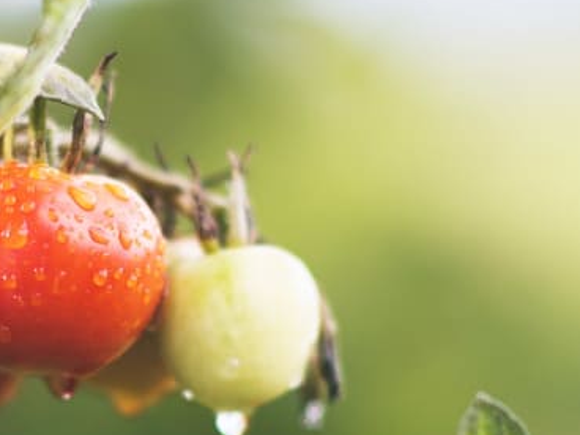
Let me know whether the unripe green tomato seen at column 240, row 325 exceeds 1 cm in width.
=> yes
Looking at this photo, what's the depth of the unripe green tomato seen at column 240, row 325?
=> 0.311 m
